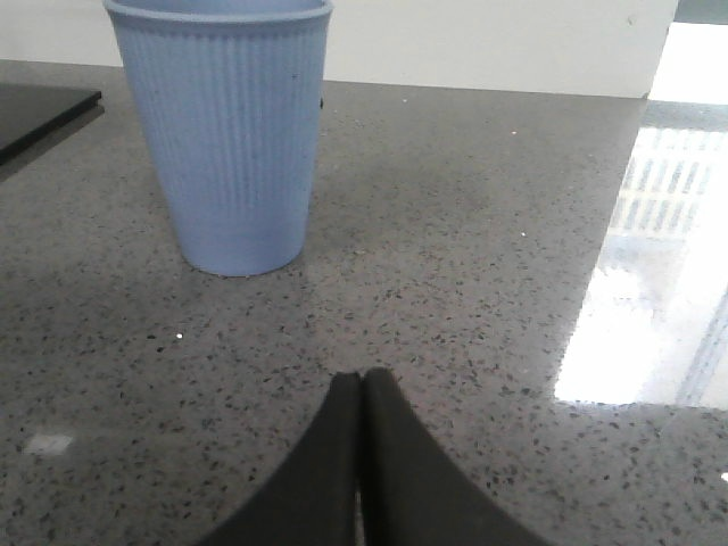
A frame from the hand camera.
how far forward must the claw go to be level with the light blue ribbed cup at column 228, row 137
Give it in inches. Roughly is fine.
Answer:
4 in
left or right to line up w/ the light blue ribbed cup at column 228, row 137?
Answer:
left
